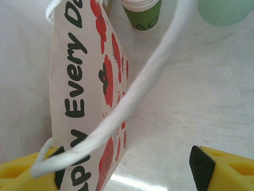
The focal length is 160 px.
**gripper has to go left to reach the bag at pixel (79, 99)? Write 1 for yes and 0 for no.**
1

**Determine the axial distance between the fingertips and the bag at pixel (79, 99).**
The bag at pixel (79, 99): 2.7 centimetres.

